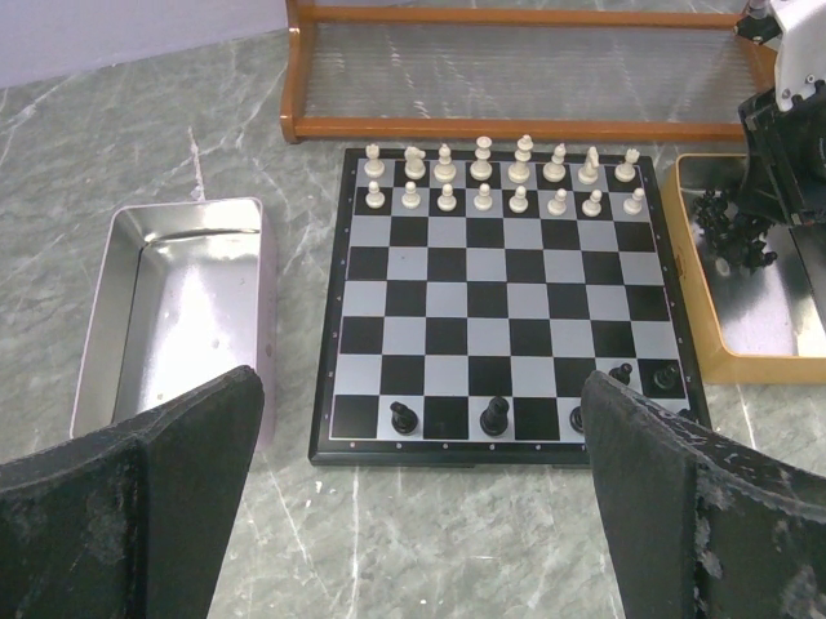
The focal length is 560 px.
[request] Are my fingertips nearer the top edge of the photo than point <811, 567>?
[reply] Yes.
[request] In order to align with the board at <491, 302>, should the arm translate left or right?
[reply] Right.
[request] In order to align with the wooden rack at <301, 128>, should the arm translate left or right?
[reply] Left.
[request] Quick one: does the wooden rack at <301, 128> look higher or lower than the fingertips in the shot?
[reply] Higher.
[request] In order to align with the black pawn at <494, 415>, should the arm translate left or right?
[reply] Right.
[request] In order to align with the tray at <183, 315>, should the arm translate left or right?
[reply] Left.
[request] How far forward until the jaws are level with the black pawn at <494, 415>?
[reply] Approximately 9.2 centimeters.
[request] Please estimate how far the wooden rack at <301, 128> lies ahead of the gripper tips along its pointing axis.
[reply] Approximately 37.3 centimeters.
